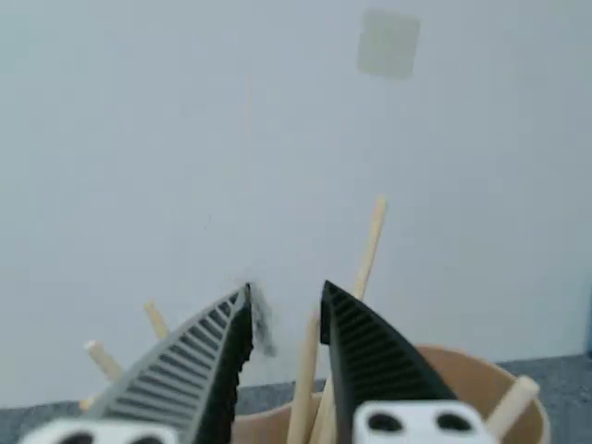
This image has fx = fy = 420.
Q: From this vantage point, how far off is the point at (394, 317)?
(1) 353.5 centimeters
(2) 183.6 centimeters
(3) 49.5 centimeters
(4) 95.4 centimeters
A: 3
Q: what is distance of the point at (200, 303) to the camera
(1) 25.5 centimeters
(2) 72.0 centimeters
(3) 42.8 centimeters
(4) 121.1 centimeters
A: 3
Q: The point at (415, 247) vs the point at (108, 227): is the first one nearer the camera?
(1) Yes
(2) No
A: 2
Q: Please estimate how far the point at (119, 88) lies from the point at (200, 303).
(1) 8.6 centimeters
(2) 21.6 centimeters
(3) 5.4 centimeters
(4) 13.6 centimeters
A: 2
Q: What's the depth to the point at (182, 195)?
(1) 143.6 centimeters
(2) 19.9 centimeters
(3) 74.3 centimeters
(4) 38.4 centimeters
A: 4
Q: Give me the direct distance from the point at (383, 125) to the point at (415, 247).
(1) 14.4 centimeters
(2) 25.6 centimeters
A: 1
